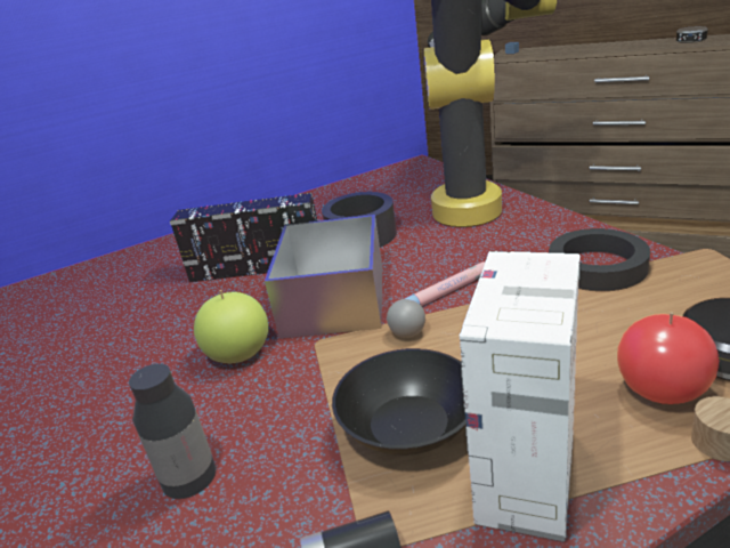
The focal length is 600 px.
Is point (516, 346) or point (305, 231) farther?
point (305, 231)

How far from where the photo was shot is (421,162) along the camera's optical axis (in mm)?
1092

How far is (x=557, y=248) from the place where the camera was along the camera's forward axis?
68.8 centimetres

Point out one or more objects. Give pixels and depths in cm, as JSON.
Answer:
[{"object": "box", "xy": [521, 391], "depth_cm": 34.2}, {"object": "bin", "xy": [331, 291], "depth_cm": 61.8}]

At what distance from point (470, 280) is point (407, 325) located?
13.2 cm

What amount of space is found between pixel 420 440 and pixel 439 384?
0.198ft

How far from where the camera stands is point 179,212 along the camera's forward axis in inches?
30.50

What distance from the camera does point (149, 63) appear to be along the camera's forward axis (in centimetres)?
85.6

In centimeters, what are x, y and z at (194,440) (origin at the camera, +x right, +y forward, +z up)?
(-13.1, 45.8, -12.7)

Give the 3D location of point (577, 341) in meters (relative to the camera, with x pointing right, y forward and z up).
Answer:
(0.203, 0.572, -0.065)

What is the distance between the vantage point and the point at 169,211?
37.27 inches

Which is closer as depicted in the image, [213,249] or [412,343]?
[412,343]

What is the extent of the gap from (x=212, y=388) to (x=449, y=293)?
0.915 ft

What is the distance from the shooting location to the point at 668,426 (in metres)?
0.47

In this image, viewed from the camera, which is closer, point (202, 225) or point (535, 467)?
point (535, 467)

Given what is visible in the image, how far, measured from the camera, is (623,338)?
1.603 ft

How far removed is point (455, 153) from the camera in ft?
2.62

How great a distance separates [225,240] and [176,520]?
39.1 centimetres
